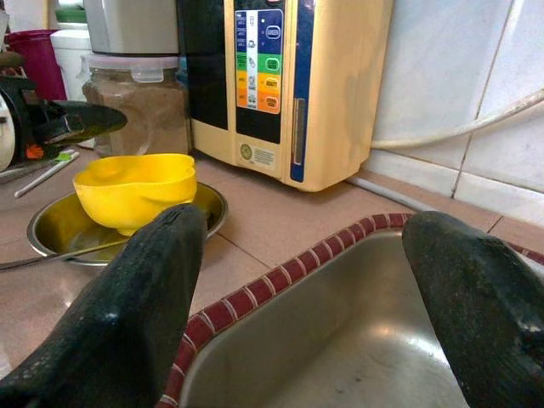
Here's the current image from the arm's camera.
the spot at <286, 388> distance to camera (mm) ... 320
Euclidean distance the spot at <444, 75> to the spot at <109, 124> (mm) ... 364
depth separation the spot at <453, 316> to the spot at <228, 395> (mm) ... 173
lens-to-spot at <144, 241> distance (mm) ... 72
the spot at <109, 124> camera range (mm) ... 291
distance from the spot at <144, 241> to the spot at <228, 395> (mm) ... 223
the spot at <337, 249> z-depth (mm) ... 324
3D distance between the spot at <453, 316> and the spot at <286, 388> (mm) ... 289
